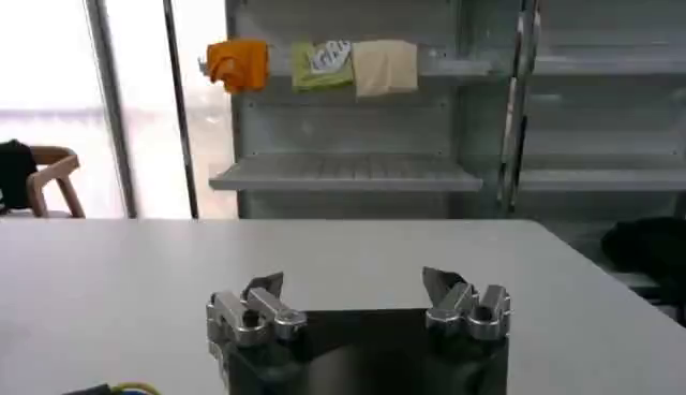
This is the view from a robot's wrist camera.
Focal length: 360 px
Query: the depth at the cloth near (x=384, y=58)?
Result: Estimated at 1062 millimetres.
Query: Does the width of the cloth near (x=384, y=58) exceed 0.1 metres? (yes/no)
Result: yes
